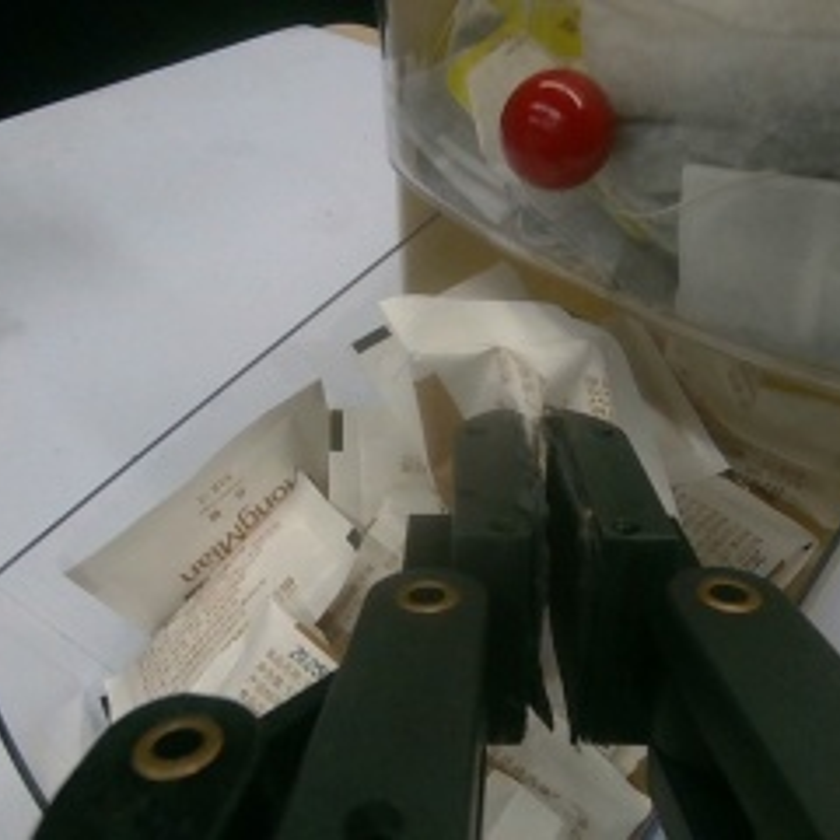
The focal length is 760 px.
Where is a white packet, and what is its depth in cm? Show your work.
Pixel: (148, 568)
Opposite edges: (108, 603), (323, 430)
Size in the image = √((323 - 108)² + (603 - 430)²) = 276 px
True size ≈ 6.1 cm
Distance from the camera = focal length × true size / size in the image = 760 × 6.1 / 276 = 16.8 cm
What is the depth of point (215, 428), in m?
0.18
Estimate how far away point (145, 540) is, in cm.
16.4
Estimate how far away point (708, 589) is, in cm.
7.2
